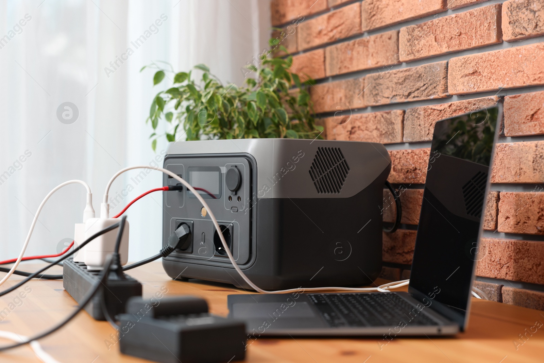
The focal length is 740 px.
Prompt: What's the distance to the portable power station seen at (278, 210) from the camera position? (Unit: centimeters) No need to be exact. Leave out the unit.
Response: 96

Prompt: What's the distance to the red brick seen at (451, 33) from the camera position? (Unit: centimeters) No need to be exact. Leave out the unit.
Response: 104

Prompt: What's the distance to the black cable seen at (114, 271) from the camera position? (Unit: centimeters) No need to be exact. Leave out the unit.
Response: 80

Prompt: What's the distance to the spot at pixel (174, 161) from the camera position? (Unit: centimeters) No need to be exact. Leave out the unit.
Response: 108

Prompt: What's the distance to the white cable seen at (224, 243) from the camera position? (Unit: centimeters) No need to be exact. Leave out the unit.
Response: 96

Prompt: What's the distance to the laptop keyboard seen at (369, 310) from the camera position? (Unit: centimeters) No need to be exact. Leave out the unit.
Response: 83

